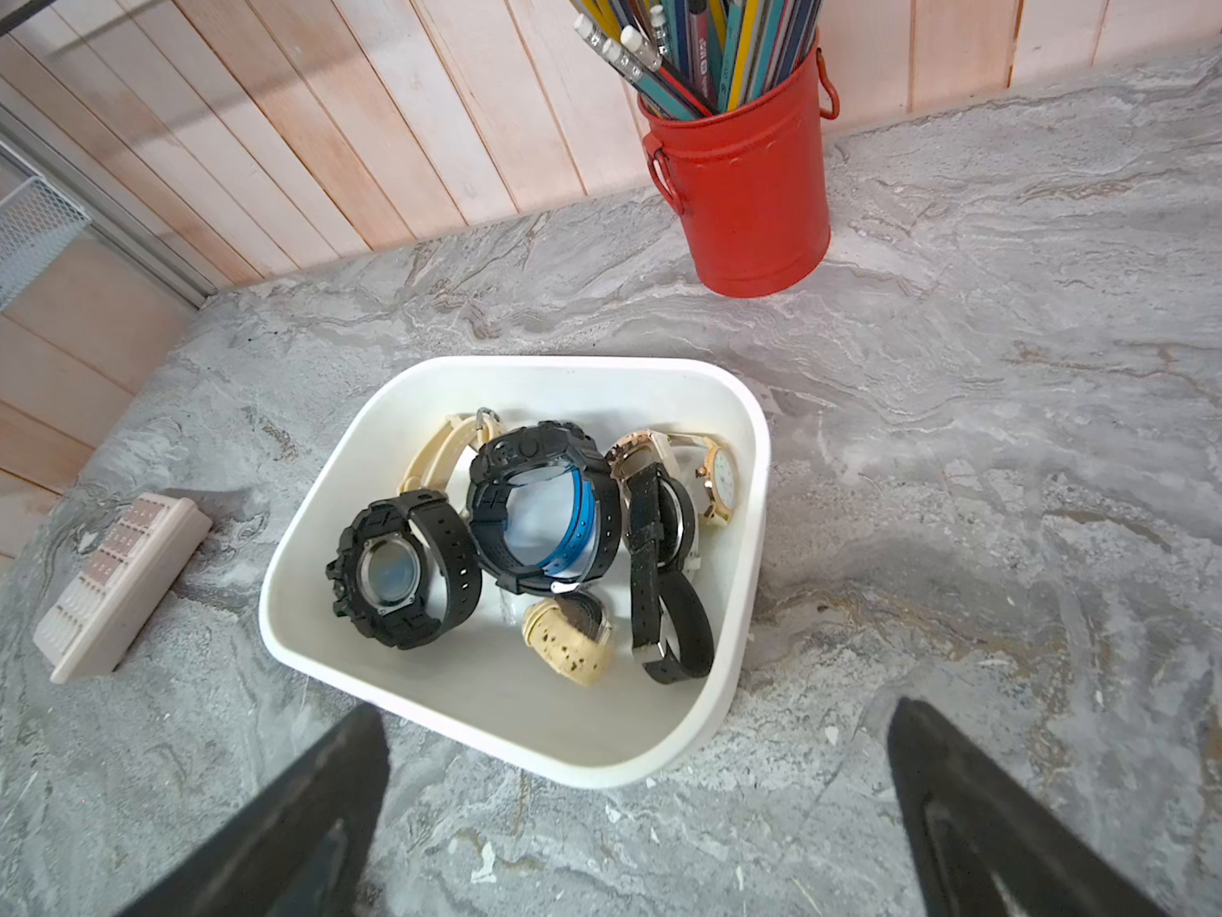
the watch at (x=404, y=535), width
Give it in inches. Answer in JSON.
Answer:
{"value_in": 3}
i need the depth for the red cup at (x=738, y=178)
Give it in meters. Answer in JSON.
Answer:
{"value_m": 0.29}
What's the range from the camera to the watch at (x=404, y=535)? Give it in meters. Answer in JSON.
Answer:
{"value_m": 0.29}
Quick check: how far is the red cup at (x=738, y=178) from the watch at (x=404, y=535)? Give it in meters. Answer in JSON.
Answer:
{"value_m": 0.25}
